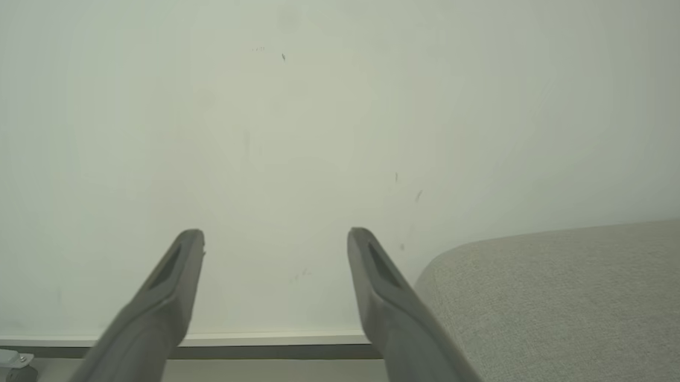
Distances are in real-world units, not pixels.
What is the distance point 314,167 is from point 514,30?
12.90 inches

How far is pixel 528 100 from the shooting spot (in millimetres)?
560

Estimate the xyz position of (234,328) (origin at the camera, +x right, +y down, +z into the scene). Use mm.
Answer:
(-222, 291, 726)

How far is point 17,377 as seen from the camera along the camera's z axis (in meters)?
0.681

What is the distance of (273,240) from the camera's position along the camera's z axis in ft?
2.138

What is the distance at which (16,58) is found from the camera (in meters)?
0.568

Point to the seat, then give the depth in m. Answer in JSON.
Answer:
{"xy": [615, 328], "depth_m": 0.298}

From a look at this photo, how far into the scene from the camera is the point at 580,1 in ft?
1.703

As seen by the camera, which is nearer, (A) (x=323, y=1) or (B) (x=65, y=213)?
(A) (x=323, y=1)

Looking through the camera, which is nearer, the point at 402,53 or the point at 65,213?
the point at 402,53

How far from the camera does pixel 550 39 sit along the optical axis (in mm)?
535

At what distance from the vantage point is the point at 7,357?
2.317ft

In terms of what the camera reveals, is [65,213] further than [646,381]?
Yes

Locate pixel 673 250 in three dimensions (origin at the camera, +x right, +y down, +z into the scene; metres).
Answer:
(0.321, 0.058, 0.379)

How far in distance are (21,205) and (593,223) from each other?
41.01 inches

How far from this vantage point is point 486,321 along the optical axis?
0.350 meters

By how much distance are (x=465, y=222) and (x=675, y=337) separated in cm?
35.2

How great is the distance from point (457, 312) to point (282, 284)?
383 mm
